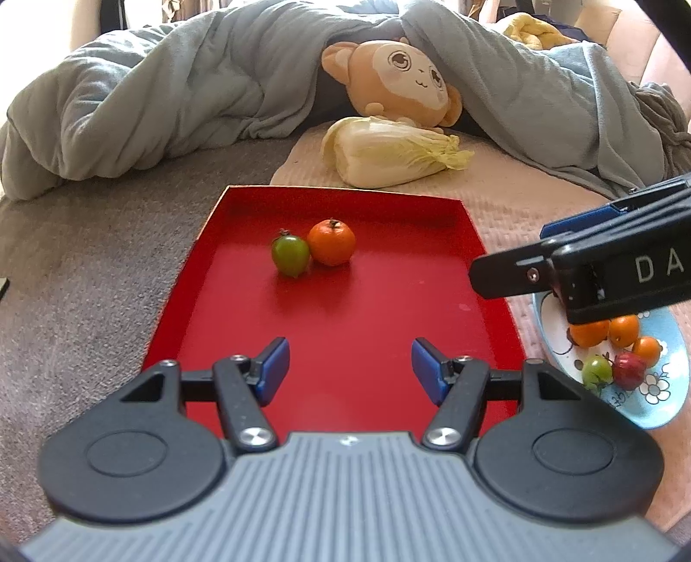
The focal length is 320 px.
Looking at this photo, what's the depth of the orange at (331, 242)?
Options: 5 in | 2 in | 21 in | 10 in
10 in

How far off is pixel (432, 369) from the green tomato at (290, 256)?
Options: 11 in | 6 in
6 in

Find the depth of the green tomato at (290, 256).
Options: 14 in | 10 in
10 in

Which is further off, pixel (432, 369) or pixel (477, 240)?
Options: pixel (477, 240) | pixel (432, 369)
pixel (477, 240)

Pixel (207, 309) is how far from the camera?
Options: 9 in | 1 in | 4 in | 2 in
9 in

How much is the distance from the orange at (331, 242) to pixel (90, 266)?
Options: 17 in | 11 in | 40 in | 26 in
11 in

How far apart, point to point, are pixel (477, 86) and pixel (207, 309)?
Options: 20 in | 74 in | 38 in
20 in

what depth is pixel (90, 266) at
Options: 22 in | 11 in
11 in

